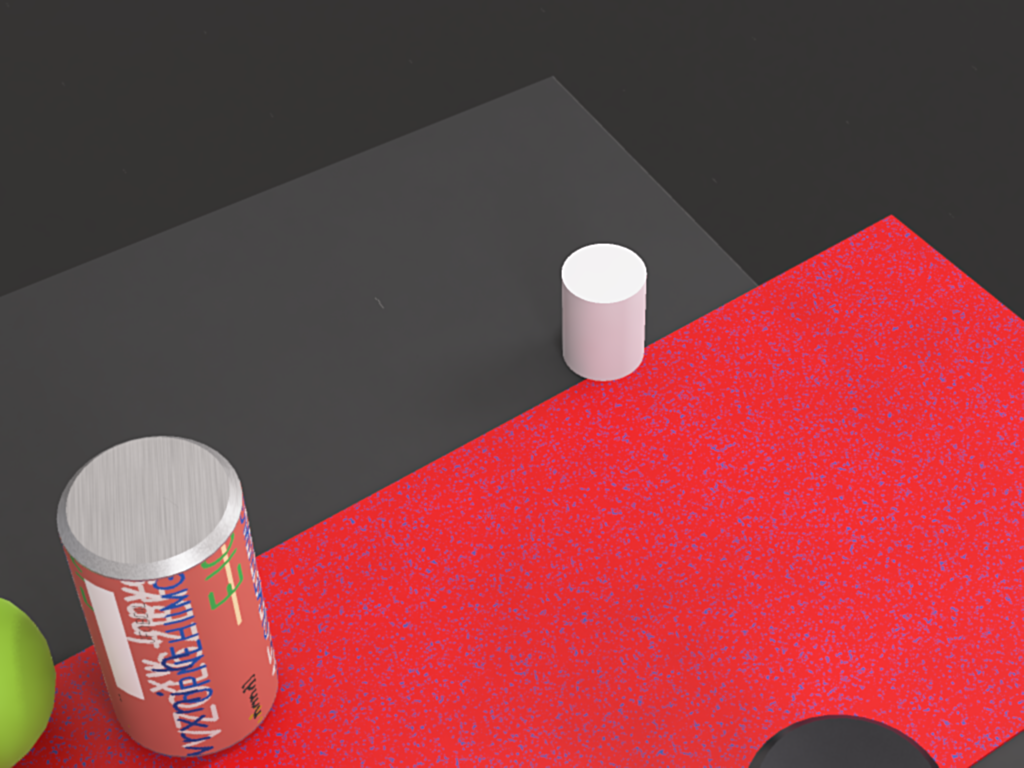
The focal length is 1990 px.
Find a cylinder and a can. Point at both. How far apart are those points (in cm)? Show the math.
Cylinder: at (603, 311), depth ≈ 87.2 cm
Can: at (171, 593), depth ≈ 69.6 cm
Gap across the image ≈ 19.1 cm
Depth gap = 87.2 - 69.6 = 17.6 cm
Total distance = √(gap across the image² + depth gap²) = √(19.1² + 17.6²) = 26.0 cm
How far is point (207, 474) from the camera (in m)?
0.714
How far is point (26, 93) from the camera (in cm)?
255.1
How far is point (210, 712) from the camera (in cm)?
75.3
